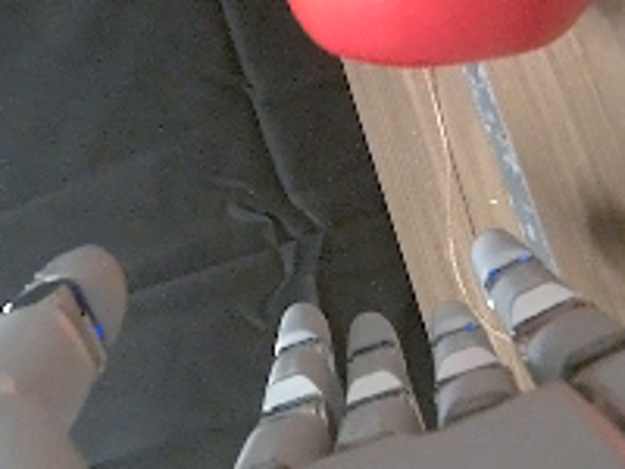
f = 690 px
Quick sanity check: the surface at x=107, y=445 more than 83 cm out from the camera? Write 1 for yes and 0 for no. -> 0
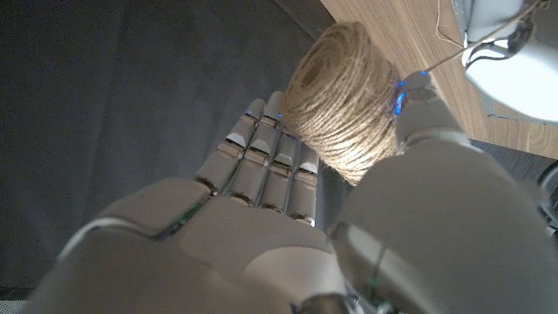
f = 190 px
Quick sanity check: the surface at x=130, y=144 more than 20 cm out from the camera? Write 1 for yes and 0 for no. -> 1
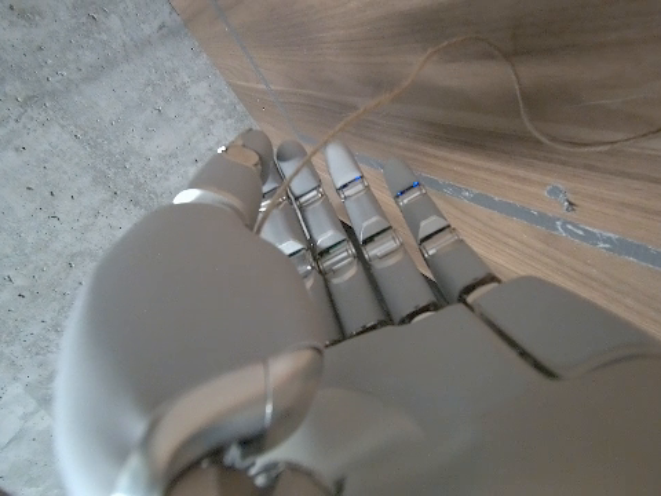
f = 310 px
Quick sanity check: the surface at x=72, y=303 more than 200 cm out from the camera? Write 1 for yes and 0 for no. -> 0
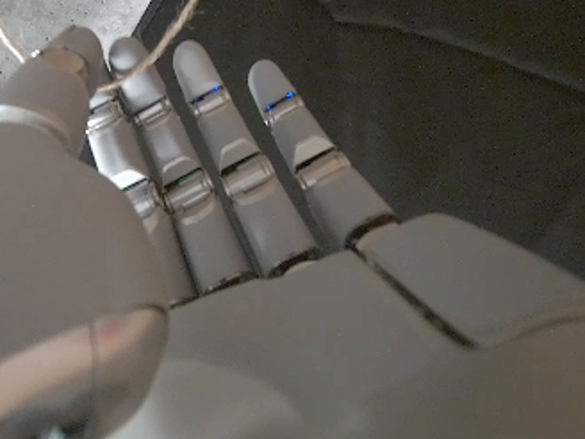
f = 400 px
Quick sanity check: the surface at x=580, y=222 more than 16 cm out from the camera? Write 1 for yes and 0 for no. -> 1
